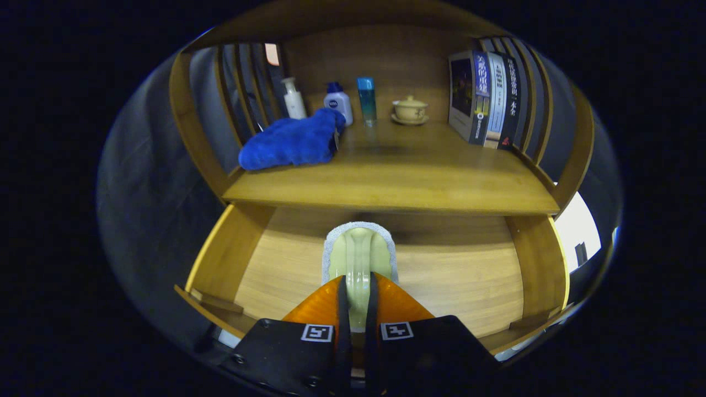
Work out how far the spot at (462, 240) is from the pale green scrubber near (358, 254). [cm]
20.7 cm.
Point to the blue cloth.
(293, 140)
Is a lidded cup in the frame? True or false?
True.
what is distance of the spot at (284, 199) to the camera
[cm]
21.6 cm.
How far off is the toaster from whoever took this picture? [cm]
The camera can't see the toaster from here.
